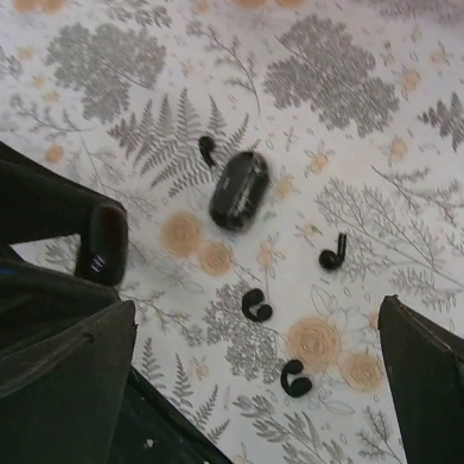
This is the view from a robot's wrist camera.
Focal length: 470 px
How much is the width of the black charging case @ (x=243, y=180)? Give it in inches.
For the black charging case @ (x=243, y=180), the width is 1.5 in.
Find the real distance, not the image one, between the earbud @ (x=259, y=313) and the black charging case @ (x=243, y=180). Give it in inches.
The distance separating the earbud @ (x=259, y=313) and the black charging case @ (x=243, y=180) is roughly 4.1 in.
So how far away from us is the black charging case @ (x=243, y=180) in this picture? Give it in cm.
Seen from the camera, the black charging case @ (x=243, y=180) lies at a depth of 36.8 cm.
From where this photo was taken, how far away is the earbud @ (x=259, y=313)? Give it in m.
The distance from the camera to the earbud @ (x=259, y=313) is 0.358 m.
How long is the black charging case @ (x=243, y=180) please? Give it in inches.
Physically, the black charging case @ (x=243, y=180) is about 2.6 in in length.
